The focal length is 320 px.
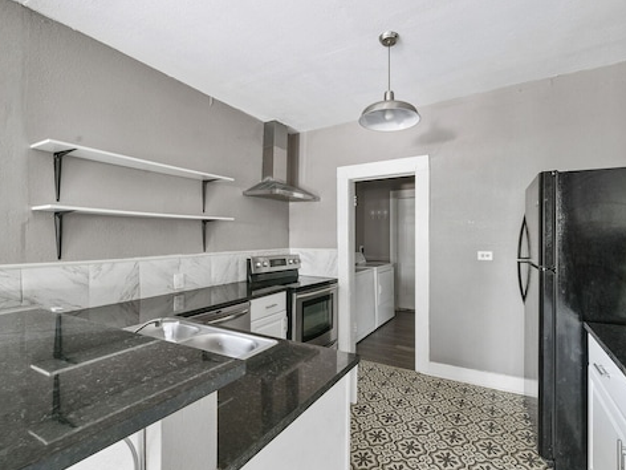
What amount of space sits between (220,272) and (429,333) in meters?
2.00

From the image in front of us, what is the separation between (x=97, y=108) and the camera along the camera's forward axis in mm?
2261

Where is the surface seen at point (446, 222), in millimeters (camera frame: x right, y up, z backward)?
(1245, 118, -2772)

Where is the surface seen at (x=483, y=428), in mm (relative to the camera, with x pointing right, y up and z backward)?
(1163, -1306, -2027)

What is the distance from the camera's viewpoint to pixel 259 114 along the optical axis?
11.0 feet

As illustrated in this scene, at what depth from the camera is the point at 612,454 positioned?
3.84 feet

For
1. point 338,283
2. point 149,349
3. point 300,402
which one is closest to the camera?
point 149,349

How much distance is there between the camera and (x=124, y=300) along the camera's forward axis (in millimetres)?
2384

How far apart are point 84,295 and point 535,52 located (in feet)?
11.0

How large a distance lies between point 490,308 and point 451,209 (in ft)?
3.04

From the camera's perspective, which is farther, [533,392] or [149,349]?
[533,392]

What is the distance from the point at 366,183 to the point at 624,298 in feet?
13.5

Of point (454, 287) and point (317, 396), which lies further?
point (454, 287)

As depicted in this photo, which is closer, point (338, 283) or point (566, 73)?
point (566, 73)

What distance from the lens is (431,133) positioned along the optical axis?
9.29ft

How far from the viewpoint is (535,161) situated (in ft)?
7.61

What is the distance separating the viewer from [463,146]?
2.67 meters

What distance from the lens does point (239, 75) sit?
255 cm

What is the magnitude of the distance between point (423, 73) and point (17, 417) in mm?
2673

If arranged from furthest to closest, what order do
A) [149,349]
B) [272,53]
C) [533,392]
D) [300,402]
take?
[272,53] → [533,392] → [300,402] → [149,349]

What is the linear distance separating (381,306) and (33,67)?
3.94 meters

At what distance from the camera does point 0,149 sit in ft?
6.25

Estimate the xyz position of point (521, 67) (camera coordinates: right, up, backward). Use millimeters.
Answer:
(1571, 1261, -2141)
